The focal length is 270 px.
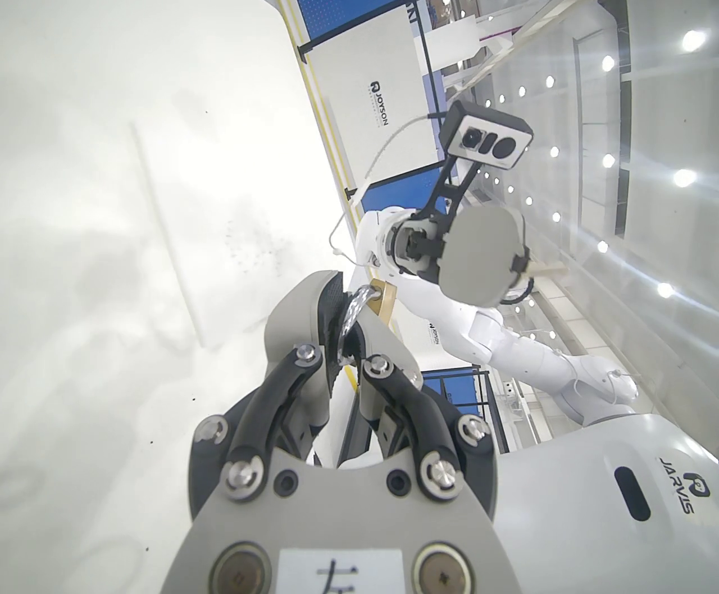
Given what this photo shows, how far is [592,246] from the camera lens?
426.3 cm

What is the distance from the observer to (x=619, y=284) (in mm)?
3906

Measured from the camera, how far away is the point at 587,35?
3.14 metres

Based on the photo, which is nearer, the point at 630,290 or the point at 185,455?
the point at 185,455

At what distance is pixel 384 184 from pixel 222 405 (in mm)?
3034

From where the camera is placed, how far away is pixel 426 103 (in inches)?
96.17

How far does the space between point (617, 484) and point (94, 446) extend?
1.907ft

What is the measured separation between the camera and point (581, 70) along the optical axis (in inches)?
136.87

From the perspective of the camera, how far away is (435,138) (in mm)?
2559

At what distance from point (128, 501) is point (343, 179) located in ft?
10.56

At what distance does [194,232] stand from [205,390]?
0.15 m

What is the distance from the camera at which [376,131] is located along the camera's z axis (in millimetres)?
2673

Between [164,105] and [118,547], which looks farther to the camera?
[164,105]

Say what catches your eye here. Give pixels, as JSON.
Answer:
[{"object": "steel shackle", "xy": [360, 297]}]

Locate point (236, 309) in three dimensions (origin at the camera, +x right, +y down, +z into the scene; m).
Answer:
(-0.122, 0.013, 0.287)

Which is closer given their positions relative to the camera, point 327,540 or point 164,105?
point 327,540

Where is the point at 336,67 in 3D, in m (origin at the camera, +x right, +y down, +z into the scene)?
(-0.121, -2.173, 2.451)

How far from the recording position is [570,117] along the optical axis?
3.95m
